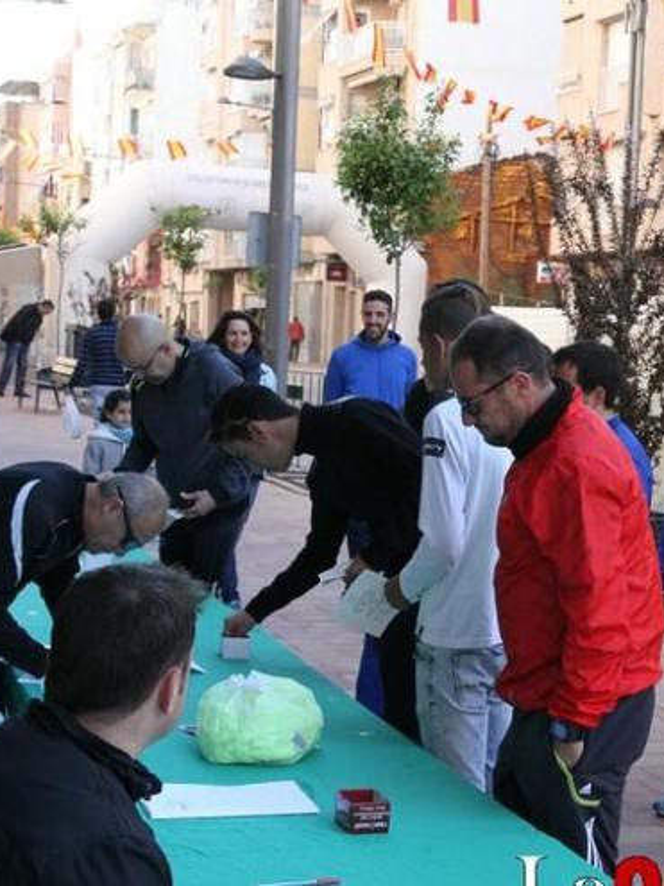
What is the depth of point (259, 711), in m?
4.145
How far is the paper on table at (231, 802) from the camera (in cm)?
374.8
